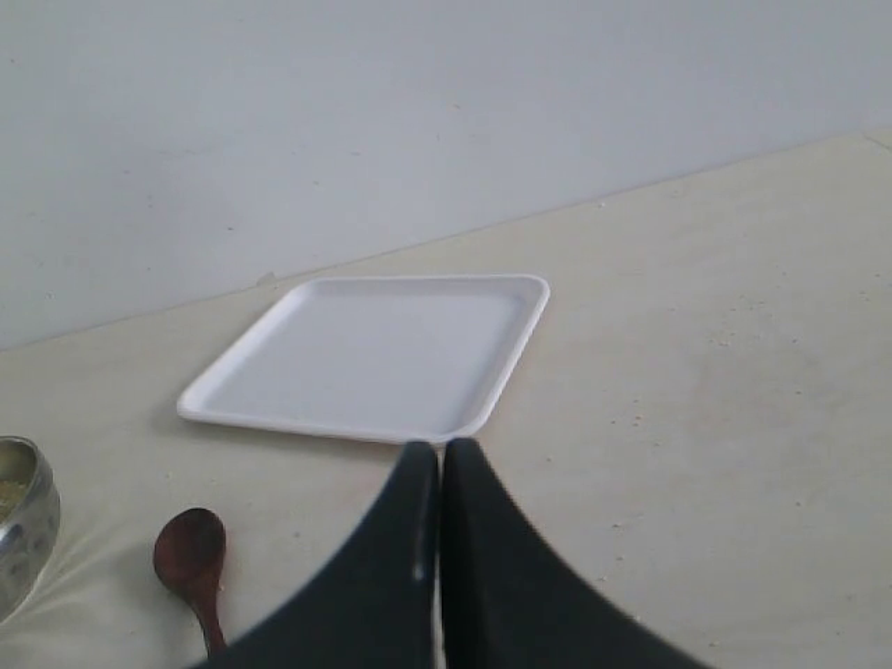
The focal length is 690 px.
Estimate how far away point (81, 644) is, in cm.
36.7
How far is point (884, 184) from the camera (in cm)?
56.5
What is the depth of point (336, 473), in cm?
43.2
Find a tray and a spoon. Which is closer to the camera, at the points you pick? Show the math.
Tray: at (378, 349), depth ≈ 54.2 cm
Spoon: at (193, 551), depth ≈ 38.9 cm
Depths: 38.9 < 54.2
Answer: spoon
